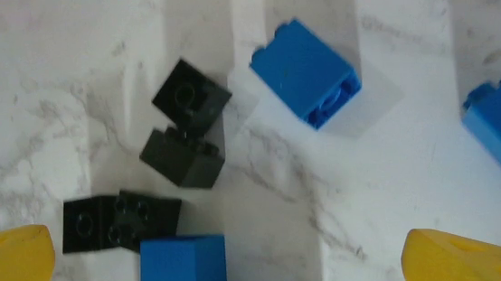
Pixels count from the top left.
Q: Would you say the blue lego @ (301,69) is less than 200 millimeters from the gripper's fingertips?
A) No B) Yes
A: B
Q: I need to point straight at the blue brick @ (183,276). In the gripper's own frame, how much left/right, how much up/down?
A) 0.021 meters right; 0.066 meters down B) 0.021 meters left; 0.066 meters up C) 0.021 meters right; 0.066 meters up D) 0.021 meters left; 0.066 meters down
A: D
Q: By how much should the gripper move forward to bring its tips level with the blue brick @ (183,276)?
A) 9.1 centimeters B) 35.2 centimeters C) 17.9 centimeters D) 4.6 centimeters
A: D
